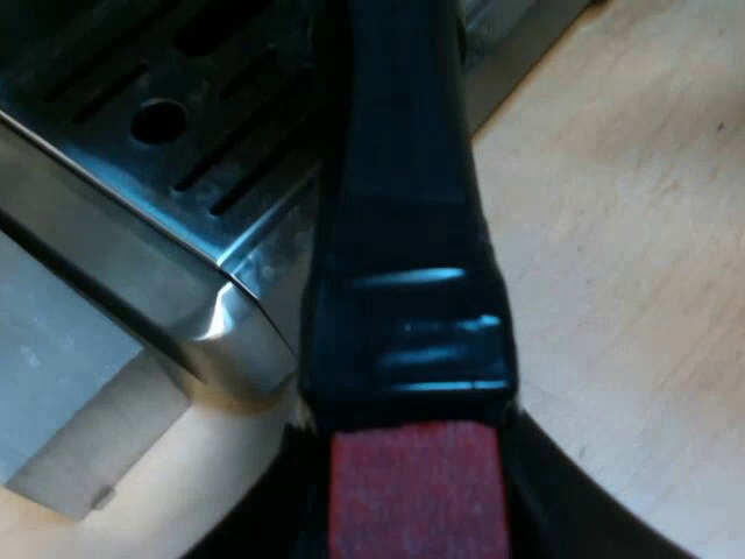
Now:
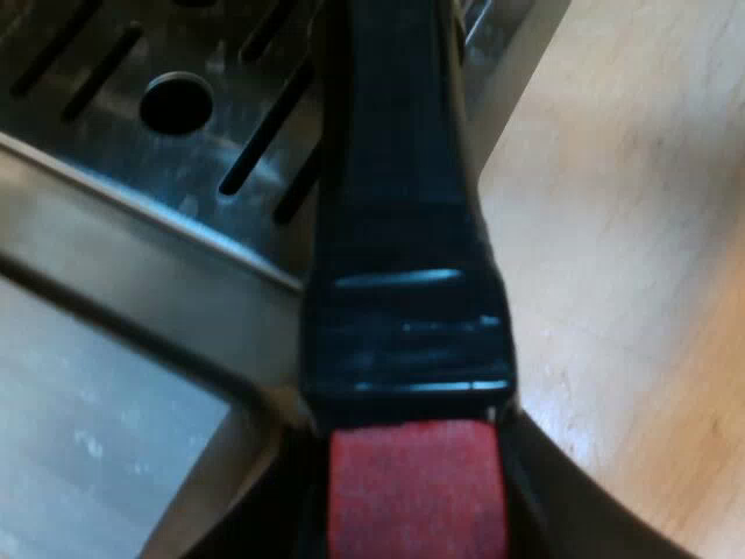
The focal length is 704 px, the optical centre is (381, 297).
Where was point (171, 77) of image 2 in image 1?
[160, 101]
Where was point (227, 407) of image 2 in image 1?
[142, 347]
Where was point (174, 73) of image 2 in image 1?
[162, 99]
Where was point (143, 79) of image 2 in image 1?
[138, 100]
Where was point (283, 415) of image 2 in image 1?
[191, 367]
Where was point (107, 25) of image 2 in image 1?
[123, 59]
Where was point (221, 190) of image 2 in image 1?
[176, 185]
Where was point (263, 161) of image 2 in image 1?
[213, 168]
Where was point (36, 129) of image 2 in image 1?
[51, 127]
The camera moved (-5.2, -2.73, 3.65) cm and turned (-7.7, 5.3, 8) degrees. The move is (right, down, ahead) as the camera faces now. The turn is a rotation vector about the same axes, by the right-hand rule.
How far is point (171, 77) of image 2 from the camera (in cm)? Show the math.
In image 1: (160, 101)
Lens distortion: small
Without the rotation = (160, 101) rotated by (7.7, -5.3, -8) degrees = (39, 26)
Disparity in x = 39 - 171 = -132 px
Pixels from centre = 39 - 381 = -342 px
Depth = (focal length · move right - pixels from centre · move ahead) / disparity = (704 · (-5.2) - (-342) · 3.65) / (-132) = (-3660.8 - (-1248.3)) / (-132) = -2412.5 / (-132) = 18.3 cm
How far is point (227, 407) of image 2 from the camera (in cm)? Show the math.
In image 1: (142, 347)
Lens distortion: small
Without the rotation = (142, 347) rotated by (7.7, -5.3, -8) degrees = (71, 291)
Disparity in x = 71 - 227 = -156 px
Pixels from centre = 71 - 381 = -310 px
Depth = (focal length · move right - pixels from centre · move ahead) / disparity = (704 · (-5.2) - (-310) · 3.65) / (-156) = (-3660.8 - (-1131.5)) / (-156) = -2529.3 / (-156) = 16.2 cm
